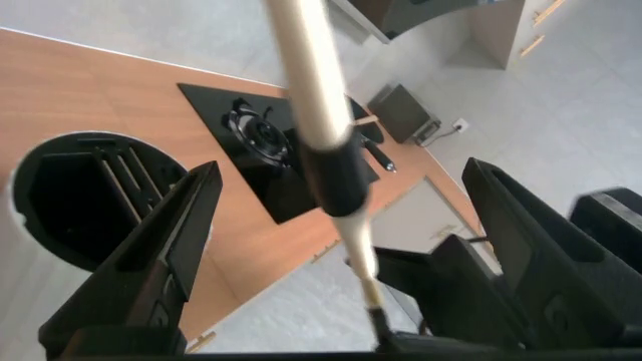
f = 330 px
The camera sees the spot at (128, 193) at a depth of 26.9 cm.
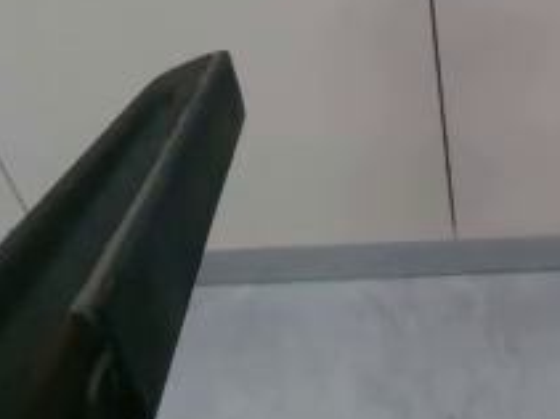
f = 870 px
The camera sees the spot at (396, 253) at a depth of 95.9 cm.
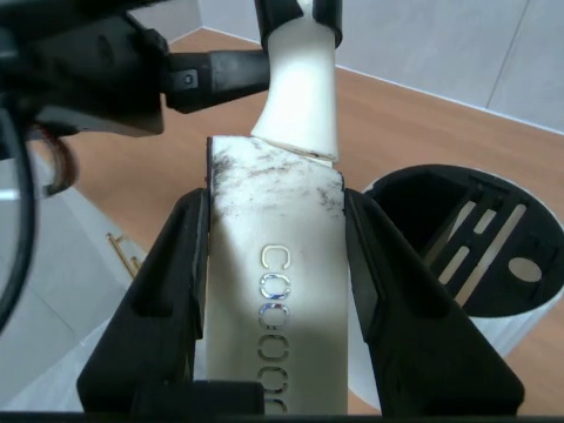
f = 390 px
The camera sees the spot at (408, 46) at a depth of 75.3 cm.
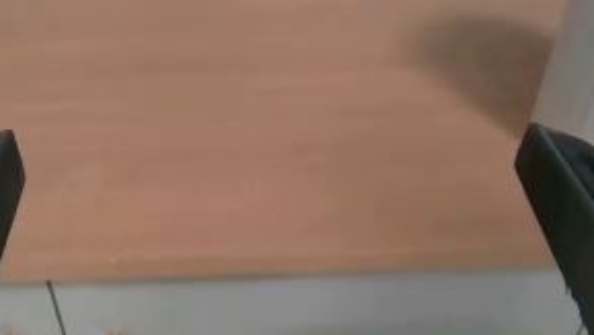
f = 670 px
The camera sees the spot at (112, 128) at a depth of 55.3 cm.
